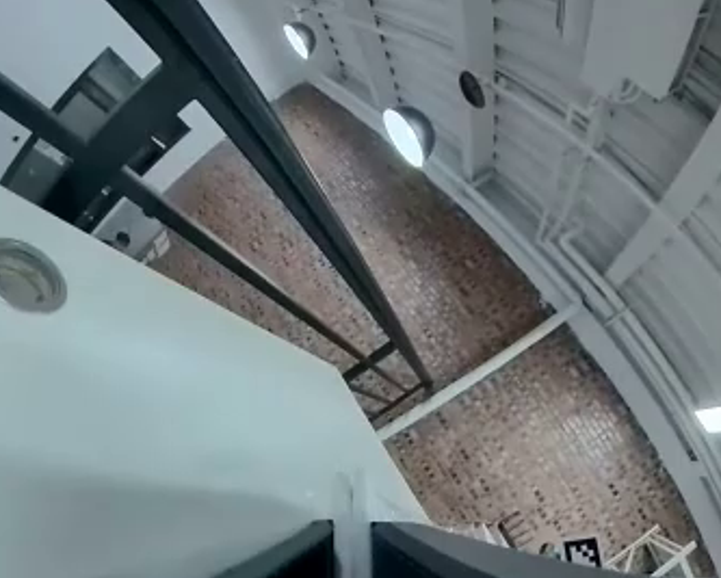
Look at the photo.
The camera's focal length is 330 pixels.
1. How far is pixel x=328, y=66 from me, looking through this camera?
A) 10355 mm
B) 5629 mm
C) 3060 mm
B
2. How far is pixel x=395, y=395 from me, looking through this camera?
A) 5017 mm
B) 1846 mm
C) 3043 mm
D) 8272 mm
C
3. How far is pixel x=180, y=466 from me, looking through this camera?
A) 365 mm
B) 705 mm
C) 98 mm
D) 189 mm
D
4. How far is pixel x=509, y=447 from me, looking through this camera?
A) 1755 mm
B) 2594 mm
B
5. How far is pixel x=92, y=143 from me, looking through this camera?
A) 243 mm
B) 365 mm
B
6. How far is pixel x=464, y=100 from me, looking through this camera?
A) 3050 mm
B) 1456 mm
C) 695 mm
A
